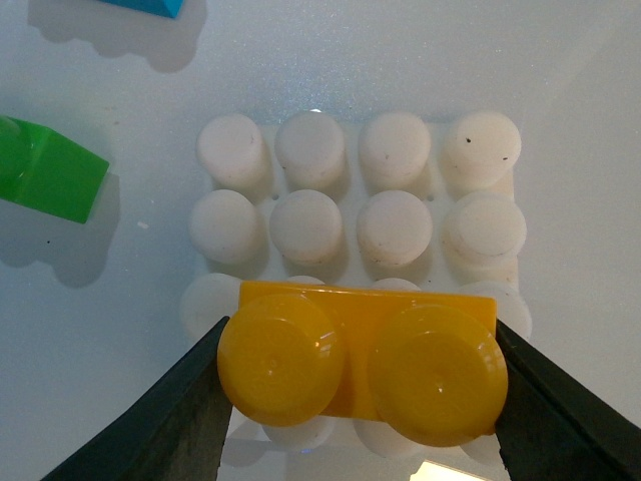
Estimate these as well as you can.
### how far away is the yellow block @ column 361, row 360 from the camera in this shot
Looks like 8.8 cm.

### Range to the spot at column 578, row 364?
The spot at column 578, row 364 sits about 15.2 cm away.

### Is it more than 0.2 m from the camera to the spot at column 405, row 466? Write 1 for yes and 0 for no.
0

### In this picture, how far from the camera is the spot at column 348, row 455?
I'd say 15.4 cm.

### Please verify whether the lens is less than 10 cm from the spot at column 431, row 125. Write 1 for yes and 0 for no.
0

